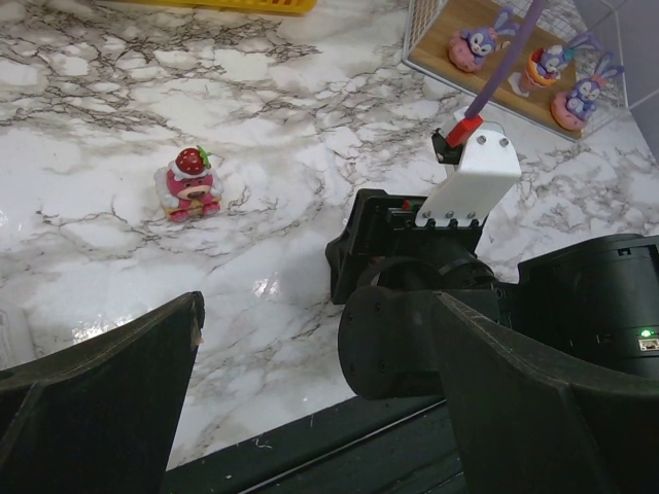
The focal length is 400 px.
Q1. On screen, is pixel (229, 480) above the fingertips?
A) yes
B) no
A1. B

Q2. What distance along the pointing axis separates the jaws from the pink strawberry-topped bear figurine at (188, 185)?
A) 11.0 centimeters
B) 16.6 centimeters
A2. B

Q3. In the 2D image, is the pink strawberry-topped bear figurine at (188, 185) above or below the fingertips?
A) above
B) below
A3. A

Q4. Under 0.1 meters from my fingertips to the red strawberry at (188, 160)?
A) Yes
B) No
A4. B

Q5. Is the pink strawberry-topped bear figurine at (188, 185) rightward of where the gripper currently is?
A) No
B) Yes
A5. A

